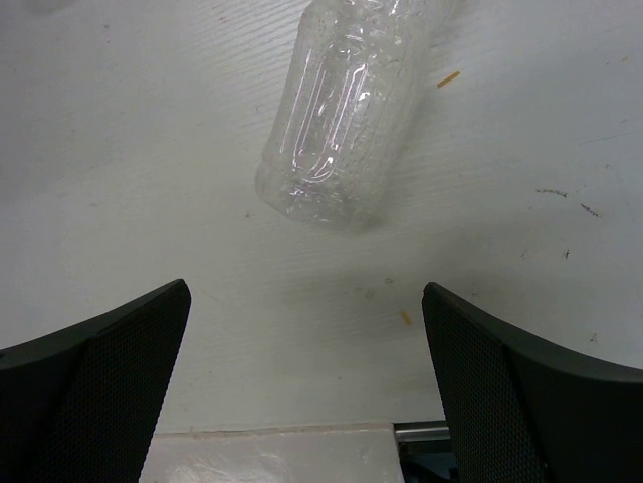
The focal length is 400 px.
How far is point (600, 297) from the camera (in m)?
0.221
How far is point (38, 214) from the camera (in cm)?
28.7
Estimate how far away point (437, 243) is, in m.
0.232
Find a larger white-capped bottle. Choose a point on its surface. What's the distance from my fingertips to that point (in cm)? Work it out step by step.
Where the fingertips would meet: at (305, 291), depth ≈ 14.9 cm
Larger white-capped bottle: at (356, 83), depth ≈ 21.0 cm
Ahead = object depth - fingertip depth = 21.0 - 14.9 = 6.1 cm
Right of the fingertips ≈ 2.5 cm
Down from the fingertips ≈ -10.5 cm
Total distance = sqrt(ahead^2 + right^2 + down^2) = sqrt(6.1^2 + 2.5^2 + (-10.5)^2) = 12.4 cm
